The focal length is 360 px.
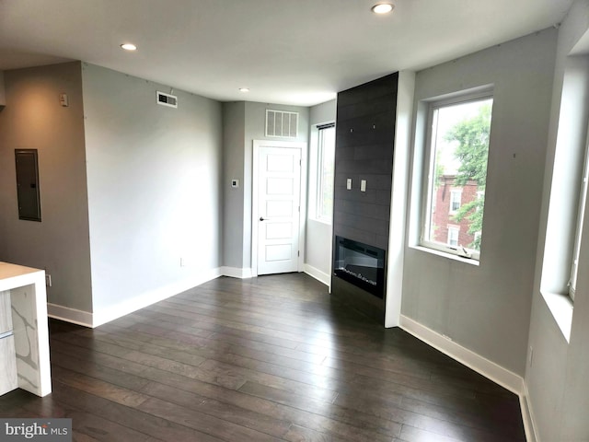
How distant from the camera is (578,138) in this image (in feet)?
7.18

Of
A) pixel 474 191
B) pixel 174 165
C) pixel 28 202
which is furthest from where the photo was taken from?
pixel 174 165

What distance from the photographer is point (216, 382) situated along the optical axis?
2.75 m

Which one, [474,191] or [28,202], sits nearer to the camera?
[474,191]

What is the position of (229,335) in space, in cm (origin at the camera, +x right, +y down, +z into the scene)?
(-64, 112, 356)

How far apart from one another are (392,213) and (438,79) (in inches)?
51.6

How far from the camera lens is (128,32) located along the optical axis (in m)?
2.65

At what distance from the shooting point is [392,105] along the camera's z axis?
365cm

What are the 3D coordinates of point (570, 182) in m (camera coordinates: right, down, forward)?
(1.69, -0.23, 2.23)

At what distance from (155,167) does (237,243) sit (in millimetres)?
1780

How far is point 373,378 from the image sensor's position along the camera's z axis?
9.33 ft

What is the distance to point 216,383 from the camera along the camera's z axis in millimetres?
2734

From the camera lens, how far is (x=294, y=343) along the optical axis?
11.3ft

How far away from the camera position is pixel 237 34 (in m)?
2.62

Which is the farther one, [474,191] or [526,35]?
[474,191]

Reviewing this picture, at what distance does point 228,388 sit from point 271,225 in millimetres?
3250

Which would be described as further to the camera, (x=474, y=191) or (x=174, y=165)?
(x=174, y=165)

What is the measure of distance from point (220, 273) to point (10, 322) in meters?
3.23

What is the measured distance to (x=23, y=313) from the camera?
252 centimetres

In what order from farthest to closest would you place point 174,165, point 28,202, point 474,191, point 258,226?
1. point 258,226
2. point 174,165
3. point 28,202
4. point 474,191

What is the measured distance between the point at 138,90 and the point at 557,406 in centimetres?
443

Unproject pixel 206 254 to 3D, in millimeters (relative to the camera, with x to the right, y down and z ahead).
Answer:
(-1297, 496, 5359)

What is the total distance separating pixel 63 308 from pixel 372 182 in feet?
11.7
